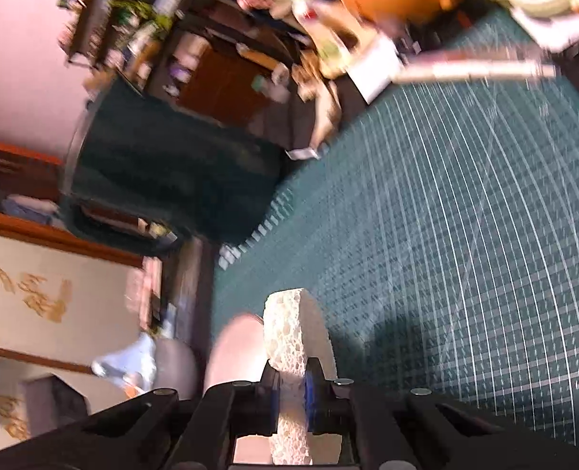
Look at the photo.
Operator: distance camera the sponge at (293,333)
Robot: 5.1 in
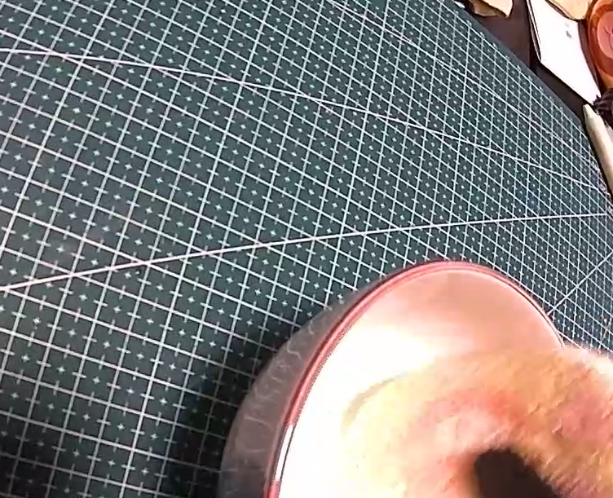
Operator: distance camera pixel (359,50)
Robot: 9.2 in
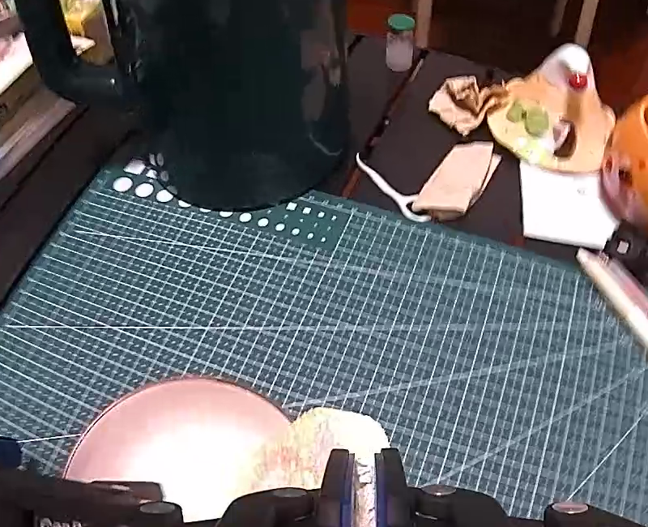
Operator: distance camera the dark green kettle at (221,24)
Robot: 11.9 in
